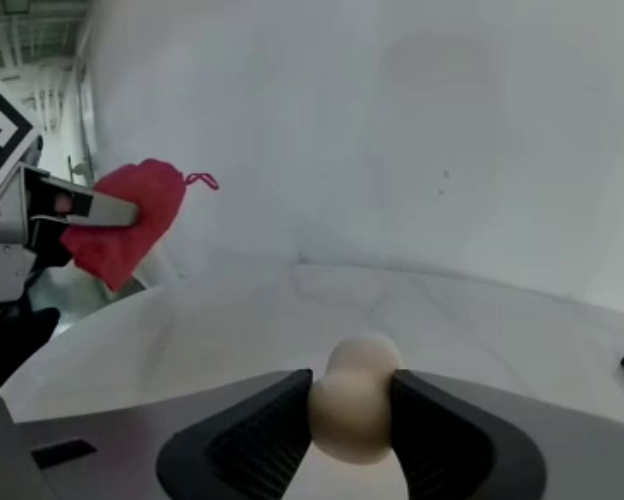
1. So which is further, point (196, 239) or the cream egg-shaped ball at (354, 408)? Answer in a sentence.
Of point (196, 239) and the cream egg-shaped ball at (354, 408), the one sitting further away is point (196, 239).
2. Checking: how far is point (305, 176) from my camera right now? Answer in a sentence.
The distance from the camera to point (305, 176) is 0.453 m.
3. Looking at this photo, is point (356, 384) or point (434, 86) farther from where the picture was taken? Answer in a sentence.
From the camera's viewpoint, the farther of point (356, 384) and point (434, 86) is point (434, 86).
